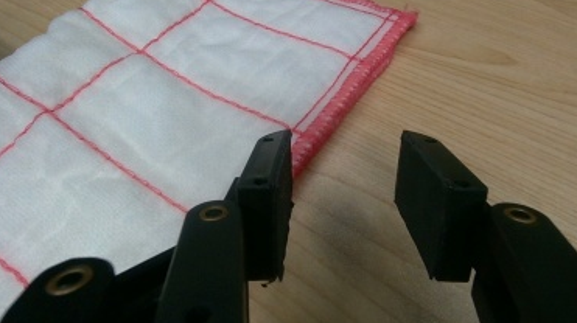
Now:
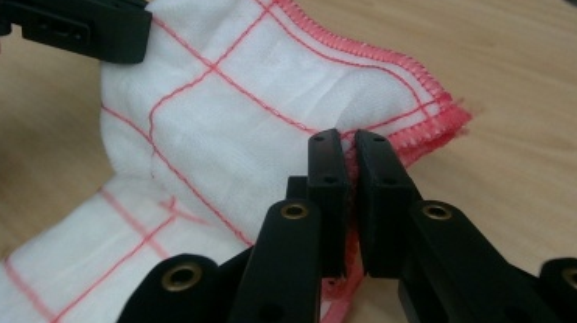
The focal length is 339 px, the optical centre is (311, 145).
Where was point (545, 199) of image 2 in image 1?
[479, 120]
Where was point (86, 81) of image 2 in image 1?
out of view
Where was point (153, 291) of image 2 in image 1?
on the gripper
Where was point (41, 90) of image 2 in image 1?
out of view
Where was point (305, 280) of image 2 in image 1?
on the gripper
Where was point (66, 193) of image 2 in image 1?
out of view
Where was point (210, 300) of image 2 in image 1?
on the gripper
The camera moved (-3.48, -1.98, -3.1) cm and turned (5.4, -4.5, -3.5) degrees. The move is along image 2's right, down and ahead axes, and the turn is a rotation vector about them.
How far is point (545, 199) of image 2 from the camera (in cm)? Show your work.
Same point in image 1: (479, 120)
Lens distortion: small
With the camera's turn undone = (479, 120) rotated by (-5.4, 4.5, 3.5) degrees = (514, 163)
Shift in y = 163 - 199 = -36 px
Pixels from centre = 163 - 145 = 18 px
Depth = (focal length · move down - pixels from centre · move ahead) / shift = (339 · (-1.98) - 18 · (-3.1)) / (-36) = (-671.22 - (-55.8)) / (-36) = -615.42 / (-36) = 17.1 cm
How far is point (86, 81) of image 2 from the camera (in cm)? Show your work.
Same point in image 1: out of view, so can't triangulate
Depth ≈ 24.1 cm
